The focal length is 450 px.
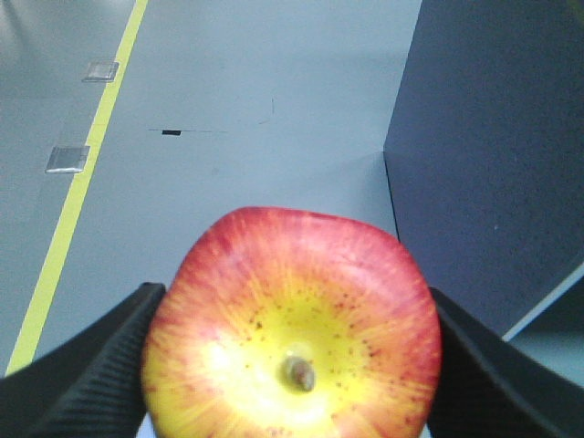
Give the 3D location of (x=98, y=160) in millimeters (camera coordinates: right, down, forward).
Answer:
(-635, -150, 1490)

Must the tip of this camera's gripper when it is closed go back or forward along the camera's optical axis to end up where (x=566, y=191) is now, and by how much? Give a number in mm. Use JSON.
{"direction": "forward", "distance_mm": 422}

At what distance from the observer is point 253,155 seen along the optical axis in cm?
150.4

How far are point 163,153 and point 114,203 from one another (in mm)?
239

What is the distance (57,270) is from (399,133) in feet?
3.40

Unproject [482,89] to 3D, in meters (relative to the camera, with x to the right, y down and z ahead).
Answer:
(0.319, -0.193, 0.753)

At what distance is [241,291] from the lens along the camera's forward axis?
0.10m

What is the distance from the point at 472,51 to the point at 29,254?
48.58 inches

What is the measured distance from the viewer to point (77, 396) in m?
0.07

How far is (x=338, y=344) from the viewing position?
9.9 cm

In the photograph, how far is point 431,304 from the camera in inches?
4.19

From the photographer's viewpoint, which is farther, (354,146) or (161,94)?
(161,94)

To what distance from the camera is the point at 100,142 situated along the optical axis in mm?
1536

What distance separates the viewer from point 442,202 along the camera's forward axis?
0.96m

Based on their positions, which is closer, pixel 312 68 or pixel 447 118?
pixel 447 118

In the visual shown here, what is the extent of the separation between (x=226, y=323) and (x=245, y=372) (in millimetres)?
11

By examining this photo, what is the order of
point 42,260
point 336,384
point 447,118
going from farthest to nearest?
1. point 42,260
2. point 447,118
3. point 336,384

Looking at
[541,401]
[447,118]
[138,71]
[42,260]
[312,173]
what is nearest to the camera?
[541,401]

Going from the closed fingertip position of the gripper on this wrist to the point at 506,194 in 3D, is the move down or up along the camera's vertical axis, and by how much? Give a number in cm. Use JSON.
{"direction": "up", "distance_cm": 4.6}

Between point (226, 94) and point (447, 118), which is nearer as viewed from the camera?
point (447, 118)

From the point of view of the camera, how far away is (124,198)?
4.582ft

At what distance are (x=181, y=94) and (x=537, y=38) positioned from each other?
4.364ft

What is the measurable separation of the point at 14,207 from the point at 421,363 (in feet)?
5.04

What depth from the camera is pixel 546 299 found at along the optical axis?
0.59 m

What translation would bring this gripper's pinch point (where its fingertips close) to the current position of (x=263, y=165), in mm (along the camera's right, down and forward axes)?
(-91, -161, 1357)

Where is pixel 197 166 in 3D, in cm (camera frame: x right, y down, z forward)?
(-30.6, -12.8, 147.3)

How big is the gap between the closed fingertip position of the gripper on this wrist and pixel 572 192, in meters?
0.53
